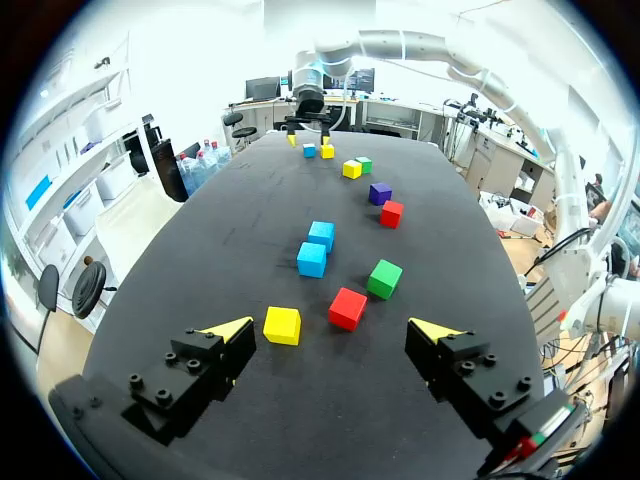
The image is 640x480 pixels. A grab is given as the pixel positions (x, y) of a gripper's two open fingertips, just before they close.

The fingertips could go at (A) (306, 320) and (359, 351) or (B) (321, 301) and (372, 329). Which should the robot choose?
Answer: B

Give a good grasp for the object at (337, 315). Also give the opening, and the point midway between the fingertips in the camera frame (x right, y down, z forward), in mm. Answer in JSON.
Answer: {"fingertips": [[325, 304], [369, 322]], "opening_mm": 52, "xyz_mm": [19, 75, 222]}

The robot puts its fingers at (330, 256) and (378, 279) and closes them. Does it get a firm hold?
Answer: No

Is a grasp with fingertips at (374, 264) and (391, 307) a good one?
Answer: Yes

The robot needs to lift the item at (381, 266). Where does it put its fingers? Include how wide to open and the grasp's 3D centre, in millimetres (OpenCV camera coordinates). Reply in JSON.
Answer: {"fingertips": [[365, 274], [401, 293]], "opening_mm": 51, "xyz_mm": [66, 48, 249]}

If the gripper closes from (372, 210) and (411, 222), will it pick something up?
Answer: Yes

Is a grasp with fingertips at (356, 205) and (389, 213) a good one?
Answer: No

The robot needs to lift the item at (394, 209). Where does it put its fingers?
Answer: [[376, 213], [405, 223]]

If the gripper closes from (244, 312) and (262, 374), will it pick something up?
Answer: No

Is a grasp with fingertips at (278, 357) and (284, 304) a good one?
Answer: Yes

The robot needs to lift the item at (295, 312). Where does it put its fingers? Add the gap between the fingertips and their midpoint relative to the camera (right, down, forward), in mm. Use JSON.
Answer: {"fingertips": [[261, 326], [309, 332]], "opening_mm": 53, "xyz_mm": [-47, 90, 206]}

